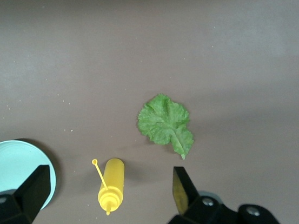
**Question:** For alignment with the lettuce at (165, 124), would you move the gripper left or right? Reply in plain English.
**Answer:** To center on the lettuce at (165, 124), the arm must translate right.

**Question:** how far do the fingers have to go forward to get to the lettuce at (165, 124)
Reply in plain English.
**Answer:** The lettuce at (165, 124) lies ahead of the gripper tips, along the gripper axis, by 0.340m.

